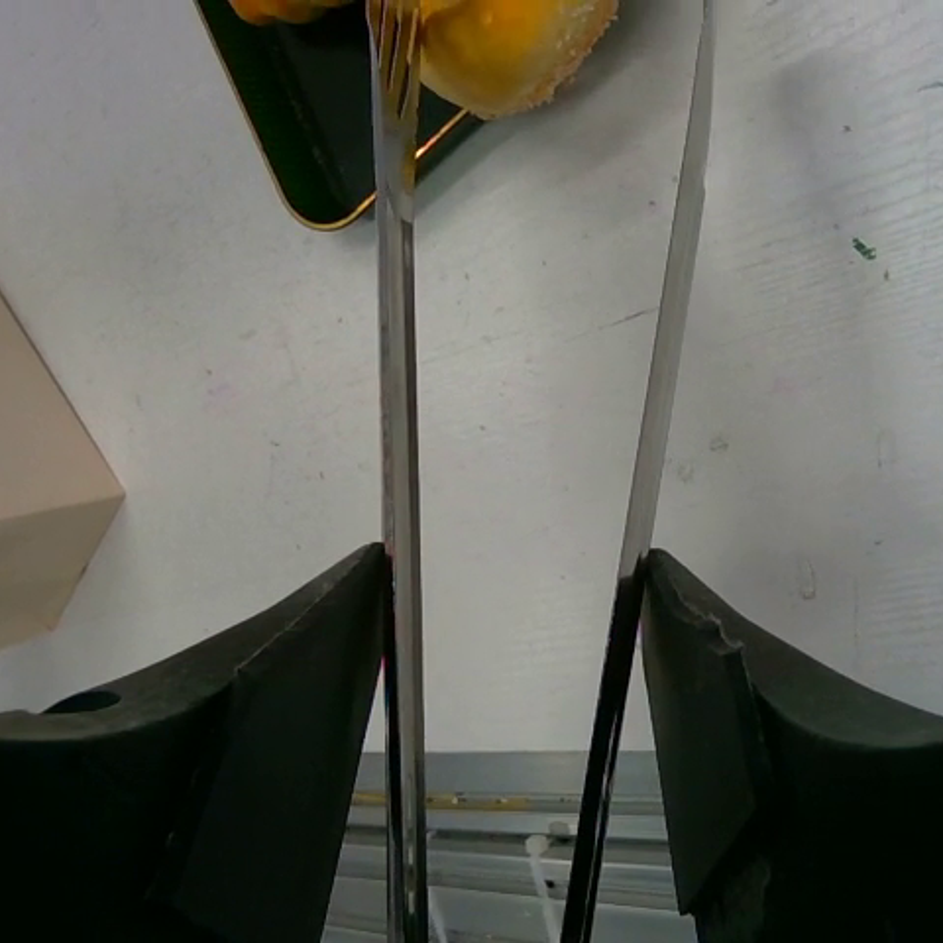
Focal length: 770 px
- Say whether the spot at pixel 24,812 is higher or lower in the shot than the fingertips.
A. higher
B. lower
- B
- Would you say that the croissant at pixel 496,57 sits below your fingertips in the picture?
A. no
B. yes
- A
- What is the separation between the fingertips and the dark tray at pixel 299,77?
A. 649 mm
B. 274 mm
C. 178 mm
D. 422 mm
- B
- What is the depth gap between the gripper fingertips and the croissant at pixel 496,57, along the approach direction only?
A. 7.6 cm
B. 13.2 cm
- B
